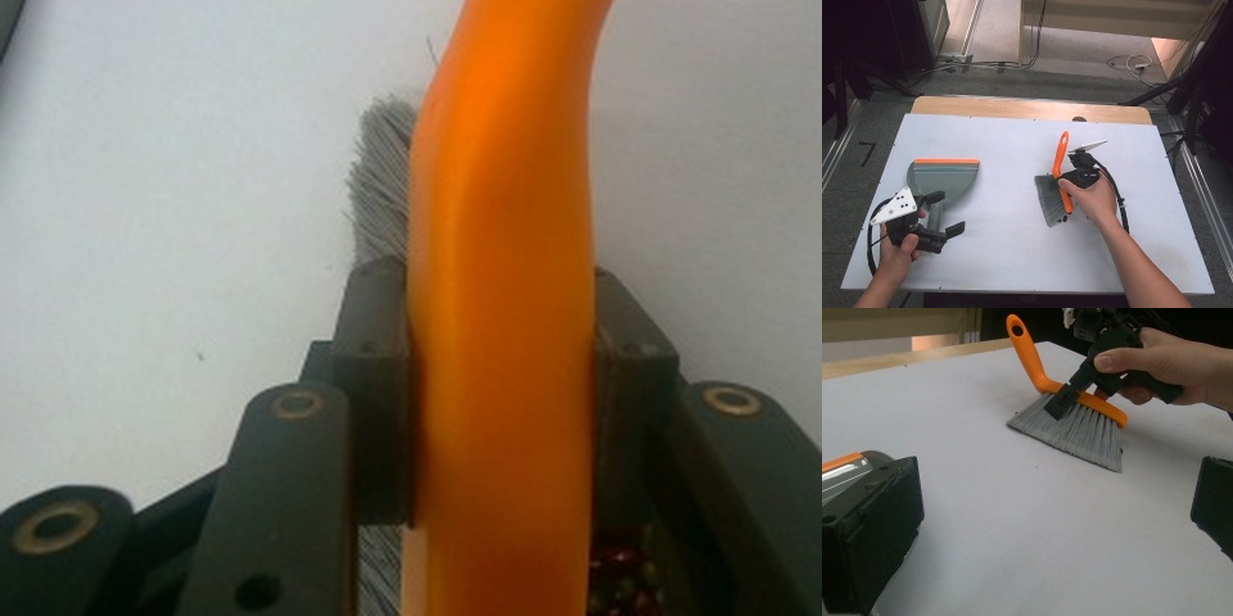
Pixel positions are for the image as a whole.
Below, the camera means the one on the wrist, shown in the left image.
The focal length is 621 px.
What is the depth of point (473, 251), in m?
0.075
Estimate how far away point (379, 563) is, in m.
0.116
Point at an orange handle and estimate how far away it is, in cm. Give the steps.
Position in the image: (507, 327)
Edges: (411, 309), (593, 319)
Size in pixels = √((593 - 411)² + (319 - 309)²) = 182 px
True size ≈ 2.3 cm
Distance = focal length · true size / size in pixels = 621 · 2.3 / 182 = 7.8 cm
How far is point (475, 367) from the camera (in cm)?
7.6
